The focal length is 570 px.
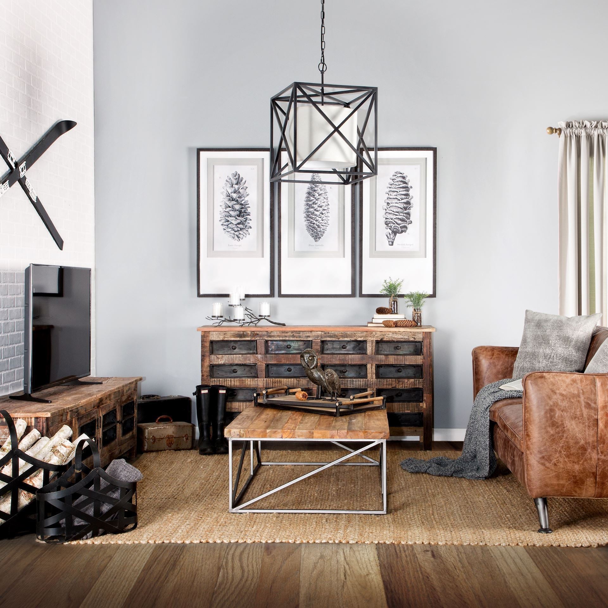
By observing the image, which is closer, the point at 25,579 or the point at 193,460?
the point at 25,579

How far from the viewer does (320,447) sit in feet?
12.8

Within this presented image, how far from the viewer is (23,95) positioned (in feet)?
11.3

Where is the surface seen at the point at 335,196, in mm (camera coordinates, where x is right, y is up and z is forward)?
(235, 798, 4211)

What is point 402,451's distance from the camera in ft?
12.5

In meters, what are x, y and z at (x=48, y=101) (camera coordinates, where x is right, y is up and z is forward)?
(-1.68, 1.33, 3.71)

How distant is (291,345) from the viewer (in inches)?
154

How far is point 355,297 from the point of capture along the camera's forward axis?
424cm

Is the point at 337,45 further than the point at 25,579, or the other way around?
the point at 337,45

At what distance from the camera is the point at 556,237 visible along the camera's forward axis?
4172mm

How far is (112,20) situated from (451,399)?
3809 mm

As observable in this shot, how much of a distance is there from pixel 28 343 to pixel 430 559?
2.12 m

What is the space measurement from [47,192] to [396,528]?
9.69ft

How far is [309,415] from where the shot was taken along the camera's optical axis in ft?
9.54

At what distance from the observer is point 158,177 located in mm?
4254

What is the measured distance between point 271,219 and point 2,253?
71.3 inches

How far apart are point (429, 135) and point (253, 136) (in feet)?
4.30

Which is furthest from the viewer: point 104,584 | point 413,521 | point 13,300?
point 13,300

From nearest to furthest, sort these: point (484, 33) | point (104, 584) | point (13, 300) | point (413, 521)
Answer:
point (104, 584) → point (413, 521) → point (13, 300) → point (484, 33)

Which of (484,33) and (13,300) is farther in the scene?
(484,33)

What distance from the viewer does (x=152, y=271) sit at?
428 cm

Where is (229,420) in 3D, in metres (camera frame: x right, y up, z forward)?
(-0.51, -0.80, 3.87)

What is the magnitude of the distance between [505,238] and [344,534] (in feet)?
8.71
